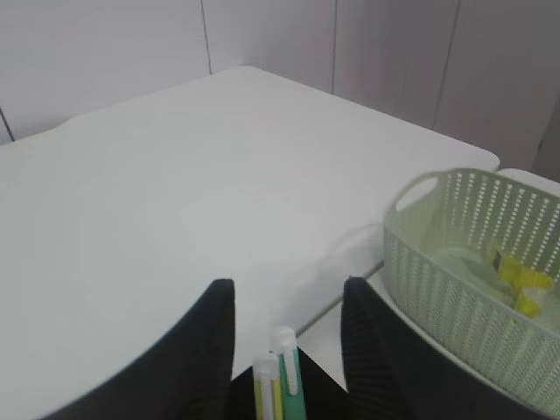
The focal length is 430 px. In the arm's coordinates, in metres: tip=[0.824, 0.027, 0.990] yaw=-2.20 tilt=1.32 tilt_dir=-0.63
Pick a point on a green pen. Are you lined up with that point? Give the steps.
Green pen: pixel (284, 347)
Going straight down, the gripper lands: below the picture
Offset right in the picture ≈ 0.001 m
Offset up in the picture ≈ 0.071 m
Picture right, in the arm's axes = (cos(yaw), sin(yaw)) = (cos(-2.20), sin(-2.20)) = (-0.589, -0.808)
Picture up, in the arm's axes = (-sin(yaw), cos(yaw)) = (0.808, -0.589)
Move = offset right · picture right + offset up · picture up = 0.001 · (-0.589, -0.808) + 0.071 · (0.808, -0.589) = (0.057, -0.043) m
Goal = tip + move = (0.824, 0.027) + (0.057, -0.043) = (0.881, -0.016) m
Distance to move = √(0.057² + (-0.043)²) = 0.071 m
Lined up (within 0.02 m)? 0.071 ≥ 0.02, so no
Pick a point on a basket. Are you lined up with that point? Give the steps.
Basket: pixel (473, 209)
Going straight down, the gripper lands: below the picture
Offset right in the picture ≈ 0.197 m
Offset up in the picture ≈ 0.275 m
Picture right, in the arm's axes = (cos(yaw), sin(yaw)) = (cos(-2.20), sin(-2.20)) = (-0.589, -0.808)
Picture up, in the arm's axes = (-sin(yaw), cos(yaw)) = (0.808, -0.589)
Move = offset right · picture right + offset up · picture up = 0.197 · (-0.589, -0.808) + 0.275 · (0.808, -0.589) = (0.106, -0.321) m
Goal = tip + move = (0.824, 0.027) + (0.106, -0.321) = (0.930, -0.294) m
Distance to move = √(0.106² + (-0.321)²) = 0.338 m
Lined up (within 0.02 m)? 0.338 ≥ 0.02, so no
